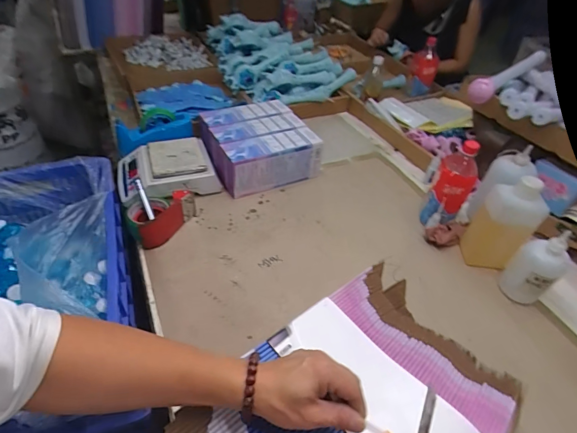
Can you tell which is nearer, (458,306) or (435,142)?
(458,306)

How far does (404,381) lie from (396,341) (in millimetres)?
55

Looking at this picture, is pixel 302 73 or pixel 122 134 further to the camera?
pixel 302 73

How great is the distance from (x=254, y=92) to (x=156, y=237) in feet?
2.460

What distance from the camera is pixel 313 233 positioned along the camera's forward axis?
2.713ft

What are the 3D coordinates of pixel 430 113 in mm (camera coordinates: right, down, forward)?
(559, -406, 1397)

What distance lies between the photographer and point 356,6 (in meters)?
2.418

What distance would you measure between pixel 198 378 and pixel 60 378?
113mm

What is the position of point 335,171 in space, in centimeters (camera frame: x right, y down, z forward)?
(13.3, -12.8, 100.5)

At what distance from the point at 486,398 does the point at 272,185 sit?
658 mm

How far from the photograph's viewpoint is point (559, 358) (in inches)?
26.03

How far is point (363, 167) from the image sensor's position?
1.033 meters

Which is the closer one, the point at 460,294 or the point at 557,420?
the point at 557,420

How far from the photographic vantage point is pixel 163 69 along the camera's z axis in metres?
1.537

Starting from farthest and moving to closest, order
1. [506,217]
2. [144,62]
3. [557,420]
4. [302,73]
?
1. [144,62]
2. [302,73]
3. [506,217]
4. [557,420]

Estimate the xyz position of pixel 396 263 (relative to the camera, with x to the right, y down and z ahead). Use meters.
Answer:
(0.239, 0.104, 0.784)

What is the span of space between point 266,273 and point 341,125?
709 millimetres

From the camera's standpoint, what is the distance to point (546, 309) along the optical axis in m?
0.740

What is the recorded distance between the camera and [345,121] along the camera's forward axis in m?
1.265

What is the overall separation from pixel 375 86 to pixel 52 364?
124.8cm

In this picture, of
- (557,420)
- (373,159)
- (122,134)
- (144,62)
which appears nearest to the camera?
(557,420)

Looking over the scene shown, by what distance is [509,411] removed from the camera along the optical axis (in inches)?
15.76

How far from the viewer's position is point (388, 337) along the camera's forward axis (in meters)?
0.454
